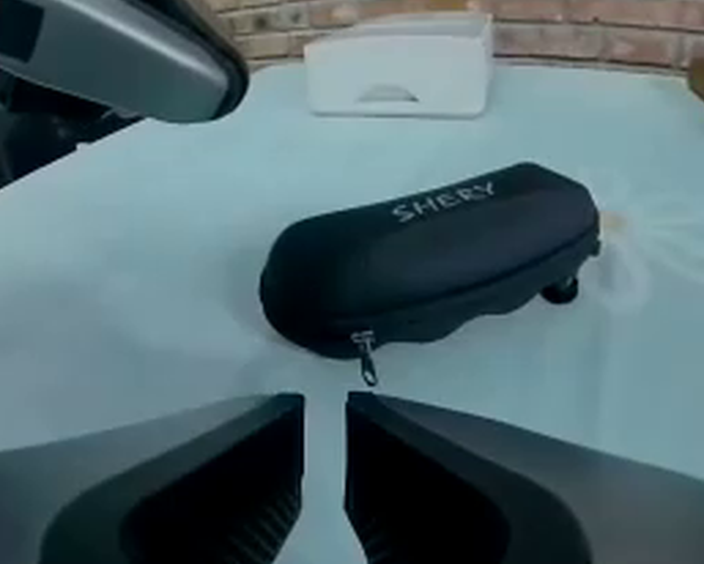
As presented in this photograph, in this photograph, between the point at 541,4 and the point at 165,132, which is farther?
the point at 541,4

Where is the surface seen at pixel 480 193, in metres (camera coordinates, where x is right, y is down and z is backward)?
(0.057, -0.038, -0.176)

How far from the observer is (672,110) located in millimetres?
379

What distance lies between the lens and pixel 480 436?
3.66 inches

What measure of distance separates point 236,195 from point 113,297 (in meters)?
0.13

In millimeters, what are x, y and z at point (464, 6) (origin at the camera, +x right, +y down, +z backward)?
(200, -458, -595)

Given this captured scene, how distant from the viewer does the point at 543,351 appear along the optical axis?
0.588 ft

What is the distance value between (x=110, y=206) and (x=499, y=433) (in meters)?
0.36

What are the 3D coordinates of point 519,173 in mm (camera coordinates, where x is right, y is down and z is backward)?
(81, -50, -189)

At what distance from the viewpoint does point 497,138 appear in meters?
0.36

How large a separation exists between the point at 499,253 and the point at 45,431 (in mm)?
216

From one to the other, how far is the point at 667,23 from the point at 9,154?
130.6 centimetres

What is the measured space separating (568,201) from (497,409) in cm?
10.0

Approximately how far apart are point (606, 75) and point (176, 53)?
626 millimetres

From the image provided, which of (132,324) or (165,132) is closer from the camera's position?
(132,324)

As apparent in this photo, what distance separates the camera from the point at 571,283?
0.20m

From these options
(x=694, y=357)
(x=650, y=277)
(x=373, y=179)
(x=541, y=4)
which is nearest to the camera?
(x=694, y=357)

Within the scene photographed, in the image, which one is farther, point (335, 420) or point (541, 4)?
point (541, 4)

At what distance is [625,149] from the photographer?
1.046 ft

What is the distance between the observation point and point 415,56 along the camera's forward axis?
37.8 cm

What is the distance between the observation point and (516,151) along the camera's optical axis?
13.20 inches

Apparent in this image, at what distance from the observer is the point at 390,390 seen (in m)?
0.17

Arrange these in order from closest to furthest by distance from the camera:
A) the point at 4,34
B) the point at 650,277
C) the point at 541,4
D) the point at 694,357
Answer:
the point at 4,34, the point at 694,357, the point at 650,277, the point at 541,4
